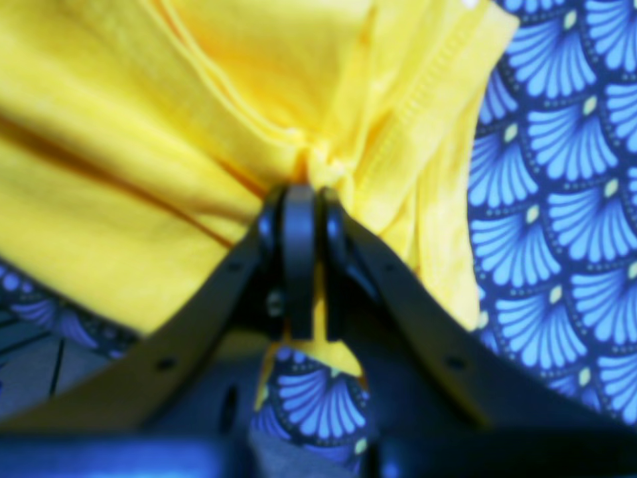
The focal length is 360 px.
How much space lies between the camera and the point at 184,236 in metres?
0.114

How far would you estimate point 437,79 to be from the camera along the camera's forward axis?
4.55 inches

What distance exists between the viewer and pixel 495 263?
126mm

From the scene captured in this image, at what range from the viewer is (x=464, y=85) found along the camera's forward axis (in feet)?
0.382

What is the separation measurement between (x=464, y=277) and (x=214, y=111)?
96 millimetres

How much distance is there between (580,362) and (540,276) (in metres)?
0.033

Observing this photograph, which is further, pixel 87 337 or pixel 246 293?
pixel 87 337

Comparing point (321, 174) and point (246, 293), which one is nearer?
point (246, 293)

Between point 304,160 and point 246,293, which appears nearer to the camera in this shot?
point 246,293

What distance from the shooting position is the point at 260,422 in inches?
5.10

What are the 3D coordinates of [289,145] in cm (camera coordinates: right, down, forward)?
(-0.9, -2.8, 10.8)

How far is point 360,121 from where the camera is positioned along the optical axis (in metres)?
0.110

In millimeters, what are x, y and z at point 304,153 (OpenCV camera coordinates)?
(-4, -26, 109)

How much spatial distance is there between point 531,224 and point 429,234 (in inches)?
1.42

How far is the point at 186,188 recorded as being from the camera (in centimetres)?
10.8

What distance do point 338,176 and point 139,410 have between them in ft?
0.264

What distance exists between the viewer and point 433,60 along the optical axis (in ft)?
0.378

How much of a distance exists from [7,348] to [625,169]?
0.427 m

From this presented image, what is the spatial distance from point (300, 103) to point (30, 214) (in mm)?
91

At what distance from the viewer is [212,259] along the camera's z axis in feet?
0.371

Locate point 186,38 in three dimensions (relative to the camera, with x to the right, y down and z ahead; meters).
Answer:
(-0.038, -0.058, 0.105)
